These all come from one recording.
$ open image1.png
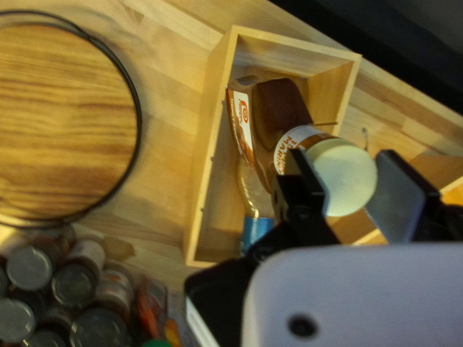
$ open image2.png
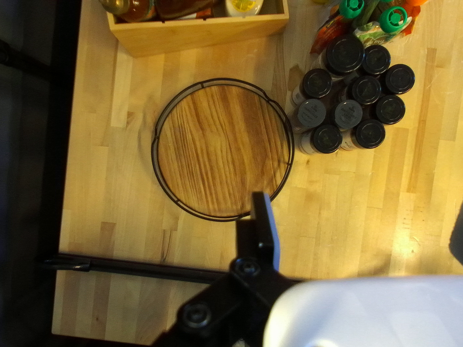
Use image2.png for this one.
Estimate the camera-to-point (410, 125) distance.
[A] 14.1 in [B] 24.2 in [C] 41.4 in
B
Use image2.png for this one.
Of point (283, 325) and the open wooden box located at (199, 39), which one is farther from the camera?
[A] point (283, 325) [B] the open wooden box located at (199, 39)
B
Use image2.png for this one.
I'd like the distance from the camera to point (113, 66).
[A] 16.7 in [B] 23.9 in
B
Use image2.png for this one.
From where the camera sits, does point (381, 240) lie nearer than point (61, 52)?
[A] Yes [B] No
A
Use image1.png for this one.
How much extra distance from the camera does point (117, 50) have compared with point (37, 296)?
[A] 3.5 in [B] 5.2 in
A
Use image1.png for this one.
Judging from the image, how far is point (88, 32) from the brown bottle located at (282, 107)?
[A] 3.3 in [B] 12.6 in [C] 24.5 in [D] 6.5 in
B
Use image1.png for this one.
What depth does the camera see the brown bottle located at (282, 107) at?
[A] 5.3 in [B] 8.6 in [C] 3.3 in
B
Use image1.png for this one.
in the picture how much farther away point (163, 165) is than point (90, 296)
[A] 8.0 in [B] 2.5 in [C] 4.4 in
C
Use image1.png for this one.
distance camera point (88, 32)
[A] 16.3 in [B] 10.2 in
A
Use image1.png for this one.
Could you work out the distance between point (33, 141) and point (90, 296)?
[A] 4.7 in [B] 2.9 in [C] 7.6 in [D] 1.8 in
C
